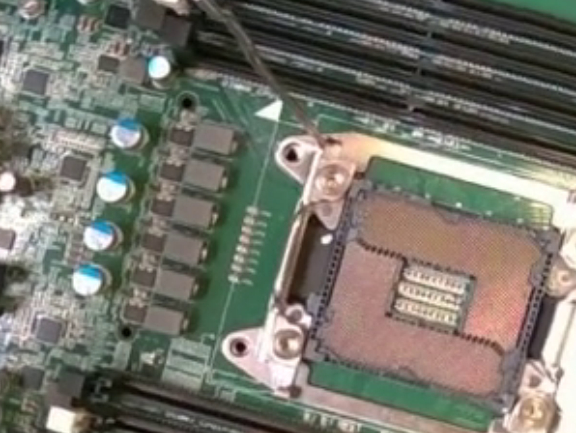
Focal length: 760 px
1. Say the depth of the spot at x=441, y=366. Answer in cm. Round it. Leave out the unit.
21
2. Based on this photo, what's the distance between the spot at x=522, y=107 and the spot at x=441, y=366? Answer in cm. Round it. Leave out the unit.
7
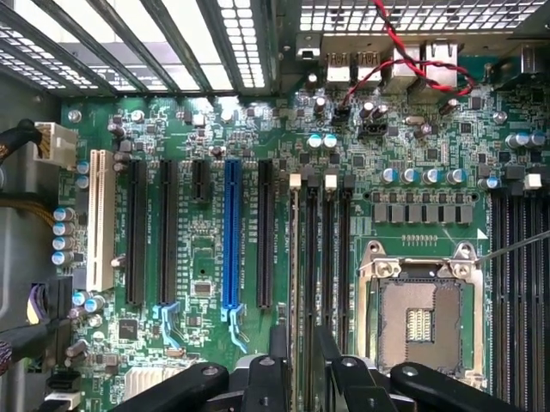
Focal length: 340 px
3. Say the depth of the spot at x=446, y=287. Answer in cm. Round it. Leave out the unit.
21
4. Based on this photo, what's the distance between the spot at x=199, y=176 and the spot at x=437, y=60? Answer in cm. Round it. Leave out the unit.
15
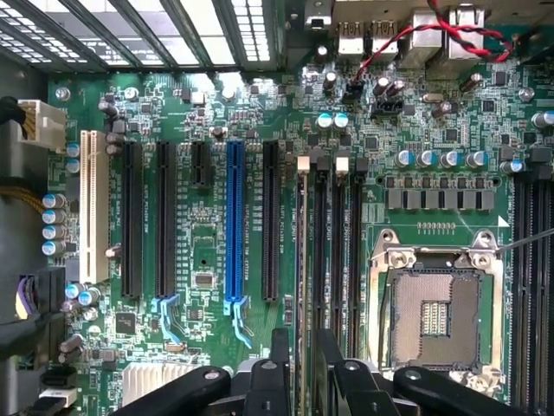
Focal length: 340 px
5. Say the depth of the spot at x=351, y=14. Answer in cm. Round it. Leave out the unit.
17
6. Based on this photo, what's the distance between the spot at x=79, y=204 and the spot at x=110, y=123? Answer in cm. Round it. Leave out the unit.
5
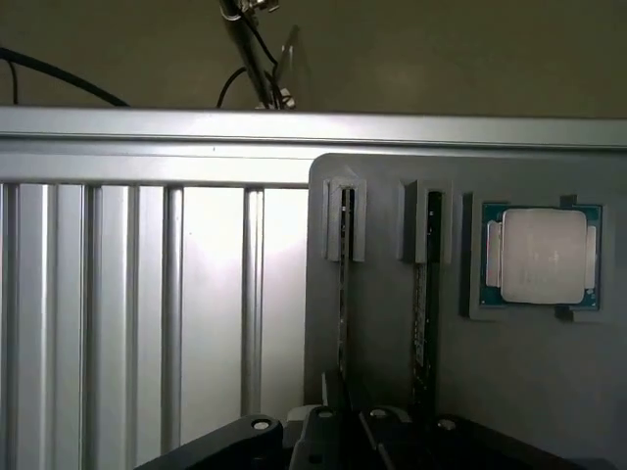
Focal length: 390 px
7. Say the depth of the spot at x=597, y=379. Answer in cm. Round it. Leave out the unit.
18
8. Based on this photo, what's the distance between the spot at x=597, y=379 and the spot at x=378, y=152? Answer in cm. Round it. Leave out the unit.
15
